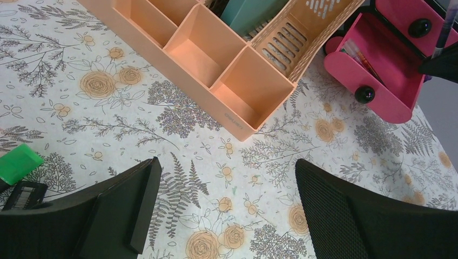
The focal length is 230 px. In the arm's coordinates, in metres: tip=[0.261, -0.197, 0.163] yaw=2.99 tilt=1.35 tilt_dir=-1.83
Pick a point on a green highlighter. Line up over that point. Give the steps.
Green highlighter: at (21, 160)
Where the gripper would land: (177, 199)
Offset right in the picture ≈ -0.153 m
Offset up in the picture ≈ 0.023 m
Picture right, in the arm's axes = (cos(yaw), sin(yaw)) = (cos(2.99), sin(2.99)) = (-0.989, 0.151)
Picture up, in the arm's axes = (-sin(yaw), cos(yaw)) = (-0.151, -0.989)
Move = offset right × picture right + offset up × picture up = -0.153 × (-0.989, 0.151) + 0.023 × (-0.151, -0.989) = (0.148, -0.046) m
Target = tip + move = (0.261, -0.197) + (0.148, -0.046) = (0.409, -0.243) m
Distance to move = √(0.148² + (-0.046)²) = 0.155 m
Lined up already (within 0.02 m)? 0.155 ≥ 0.02, so no
